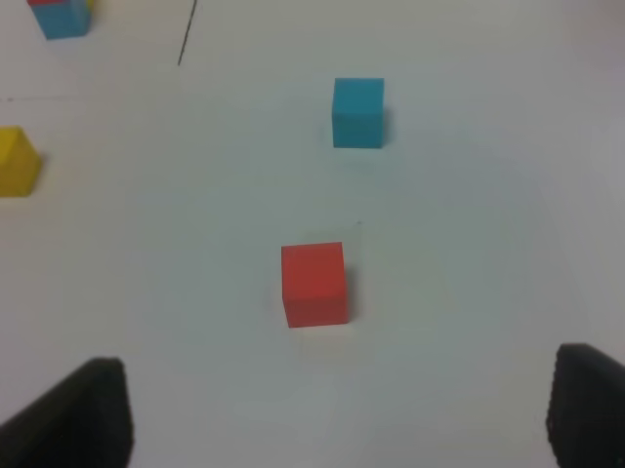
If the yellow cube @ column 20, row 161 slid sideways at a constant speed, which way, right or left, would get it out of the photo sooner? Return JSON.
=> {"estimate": "left"}
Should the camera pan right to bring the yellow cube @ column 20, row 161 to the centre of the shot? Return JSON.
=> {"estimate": "no"}
